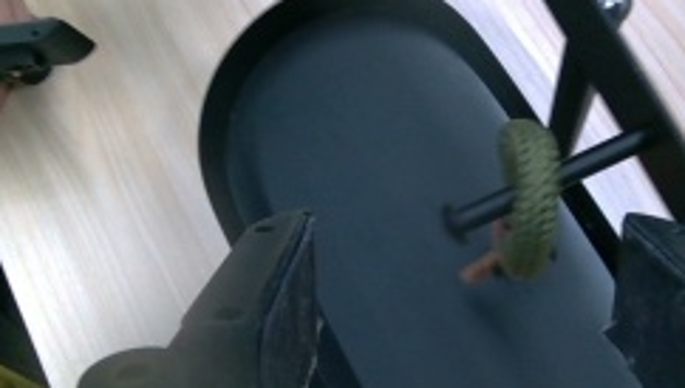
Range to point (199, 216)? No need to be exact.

Close to 336mm.

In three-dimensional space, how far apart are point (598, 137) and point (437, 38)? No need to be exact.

Looks like 97mm.

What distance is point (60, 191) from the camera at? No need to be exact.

Depth: 361mm.

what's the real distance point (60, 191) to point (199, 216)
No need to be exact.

roughly 85mm

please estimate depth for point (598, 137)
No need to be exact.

Estimated at 290mm.

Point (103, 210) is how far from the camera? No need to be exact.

Around 351mm.

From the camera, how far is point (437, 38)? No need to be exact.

The depth is 321mm.

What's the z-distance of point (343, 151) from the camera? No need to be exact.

323mm from the camera.

